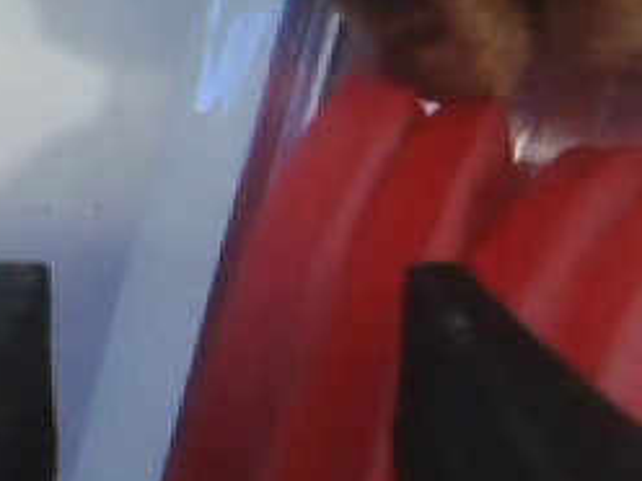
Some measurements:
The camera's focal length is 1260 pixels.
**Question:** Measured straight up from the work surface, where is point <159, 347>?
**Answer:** 0.0in

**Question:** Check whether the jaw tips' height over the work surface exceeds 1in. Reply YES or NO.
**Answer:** YES

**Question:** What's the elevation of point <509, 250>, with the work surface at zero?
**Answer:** 1.9in

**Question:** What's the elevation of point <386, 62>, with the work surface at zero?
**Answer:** 2.1in

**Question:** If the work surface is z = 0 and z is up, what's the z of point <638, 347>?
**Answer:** 1.9in

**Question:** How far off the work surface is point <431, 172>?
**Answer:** 2.1in

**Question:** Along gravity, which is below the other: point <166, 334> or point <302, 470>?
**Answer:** point <166, 334>

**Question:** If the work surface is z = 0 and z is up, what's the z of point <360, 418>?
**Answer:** 2.7in

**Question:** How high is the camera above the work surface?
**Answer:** 7.4in

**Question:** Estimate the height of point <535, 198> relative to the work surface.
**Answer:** 1.7in

